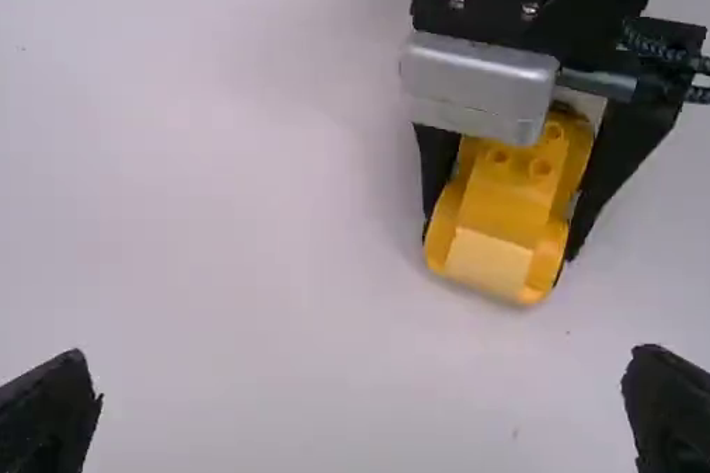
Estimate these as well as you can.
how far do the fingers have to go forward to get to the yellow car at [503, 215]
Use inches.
roughly 4.8 in
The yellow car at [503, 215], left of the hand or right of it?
right
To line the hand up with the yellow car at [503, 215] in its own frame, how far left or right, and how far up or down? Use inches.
right 2.3 in, down 1.5 in
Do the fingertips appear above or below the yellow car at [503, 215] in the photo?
below
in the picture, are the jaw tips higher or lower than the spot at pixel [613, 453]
higher
